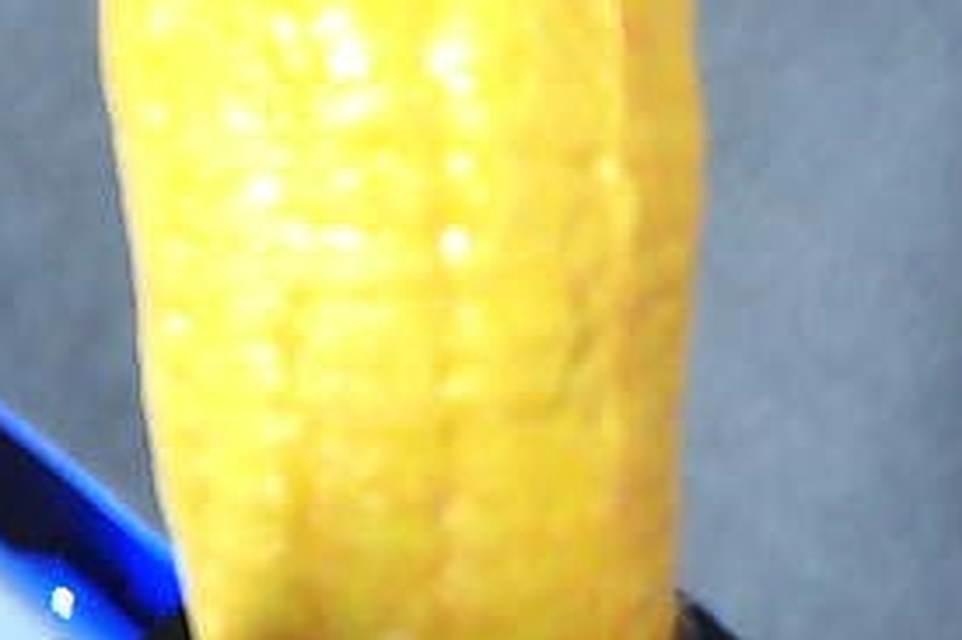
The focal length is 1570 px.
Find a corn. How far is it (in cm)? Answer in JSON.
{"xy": [400, 71], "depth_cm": 9.2}
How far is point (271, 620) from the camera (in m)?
0.104
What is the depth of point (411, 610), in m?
0.101
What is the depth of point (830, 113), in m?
0.336
